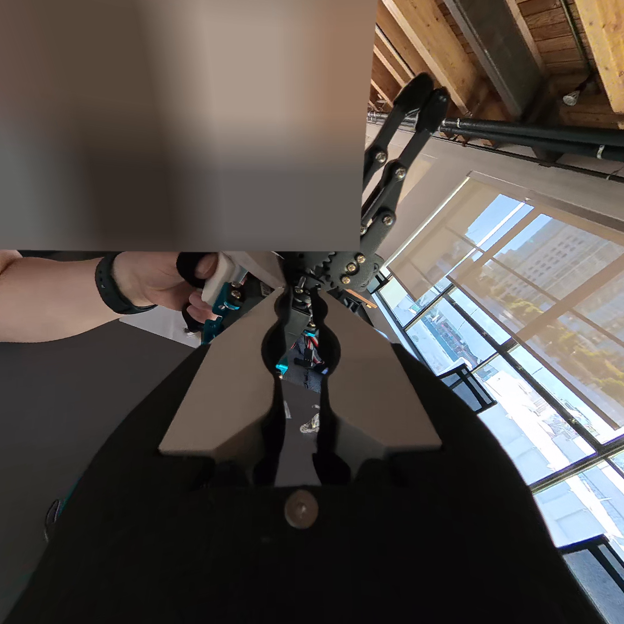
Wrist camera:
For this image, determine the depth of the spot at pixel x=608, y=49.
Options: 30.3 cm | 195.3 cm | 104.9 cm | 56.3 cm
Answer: 195.3 cm
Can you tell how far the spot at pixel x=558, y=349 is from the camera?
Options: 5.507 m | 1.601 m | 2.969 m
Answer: 2.969 m
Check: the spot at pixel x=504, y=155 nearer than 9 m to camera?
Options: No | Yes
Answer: Yes
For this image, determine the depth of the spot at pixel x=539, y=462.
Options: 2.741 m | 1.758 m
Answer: 2.741 m
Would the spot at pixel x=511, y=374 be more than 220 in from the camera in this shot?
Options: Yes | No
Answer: No
